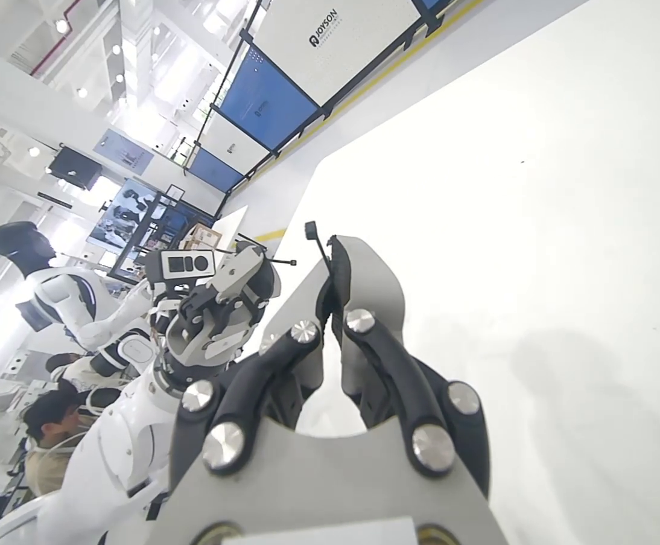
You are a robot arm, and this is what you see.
Of the surface at 447,67 and the surface at 306,207, the shallower in depth is the surface at 306,207.
The surface at 338,28 lies at roughly 2.0 m from the camera.
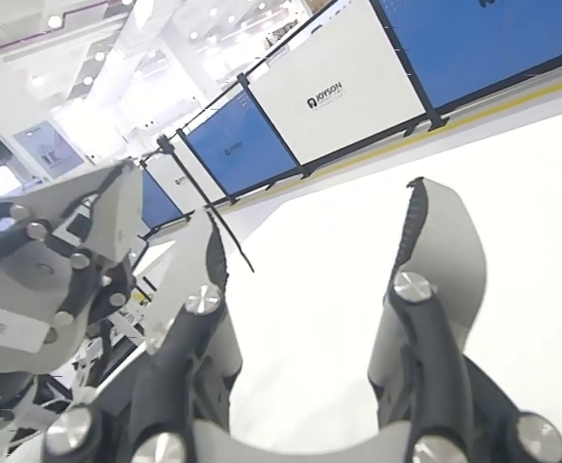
Of the surface at 246,429 and the surface at 529,277, the shallower in depth is the surface at 529,277.
The surface at 325,410 lies at roughly 0.3 m from the camera.
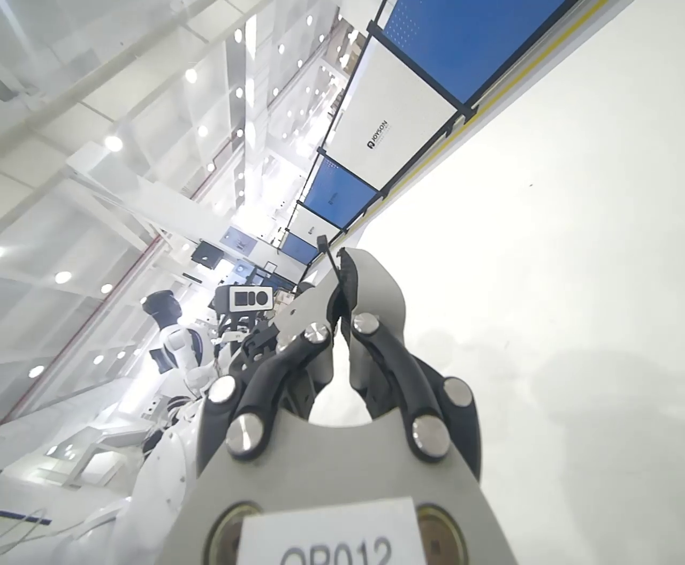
Of the surface at 129,69 and the surface at 255,204, the shallower in depth is the surface at 129,69.
The surface at 248,195 lies at roughly 7.0 m from the camera.
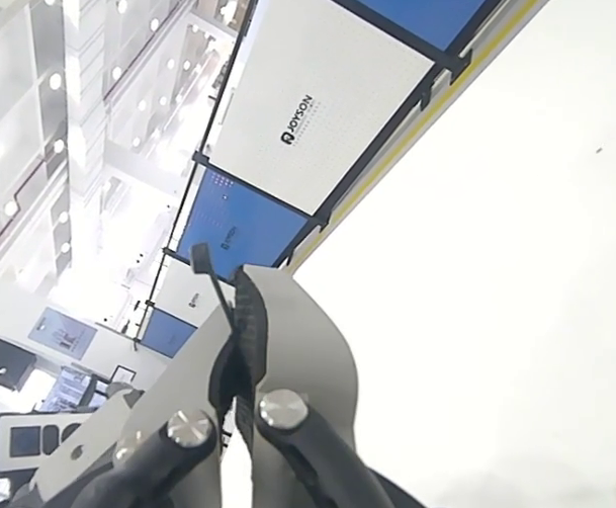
Of the surface at 91,30 and the surface at 453,410, the shallower in depth is the surface at 453,410.
The surface at 400,137 lies at roughly 2.7 m from the camera.
